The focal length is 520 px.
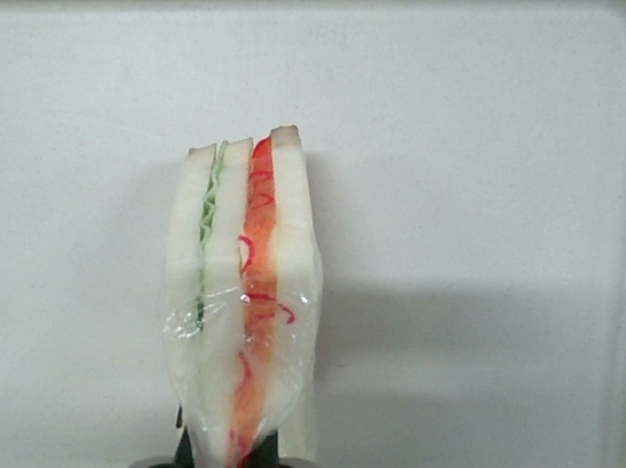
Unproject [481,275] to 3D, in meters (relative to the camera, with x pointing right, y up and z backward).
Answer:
(0.079, -0.020, -0.251)

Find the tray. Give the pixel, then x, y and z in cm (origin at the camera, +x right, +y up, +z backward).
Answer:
(6, 143), at (-14.4, 4.2, -23.4)

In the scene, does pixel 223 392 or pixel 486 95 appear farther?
pixel 486 95

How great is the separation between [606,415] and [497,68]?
0.576 feet

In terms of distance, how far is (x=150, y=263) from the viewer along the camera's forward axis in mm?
242

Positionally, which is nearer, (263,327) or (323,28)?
(263,327)

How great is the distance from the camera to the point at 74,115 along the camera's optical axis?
23.5 cm

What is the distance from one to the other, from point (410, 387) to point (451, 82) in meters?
0.145

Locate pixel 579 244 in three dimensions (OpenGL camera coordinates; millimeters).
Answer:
(125, -6, -252)

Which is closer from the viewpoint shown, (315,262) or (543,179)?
(315,262)

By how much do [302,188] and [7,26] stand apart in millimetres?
168

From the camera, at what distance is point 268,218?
6.26 inches

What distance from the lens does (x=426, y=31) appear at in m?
0.241

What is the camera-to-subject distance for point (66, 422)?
246 mm

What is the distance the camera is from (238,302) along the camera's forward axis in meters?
0.141

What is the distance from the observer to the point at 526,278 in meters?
0.252

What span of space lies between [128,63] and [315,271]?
0.149 m

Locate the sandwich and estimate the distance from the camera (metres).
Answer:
(242, 295), 0.141 metres

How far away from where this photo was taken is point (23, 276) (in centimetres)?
23.9
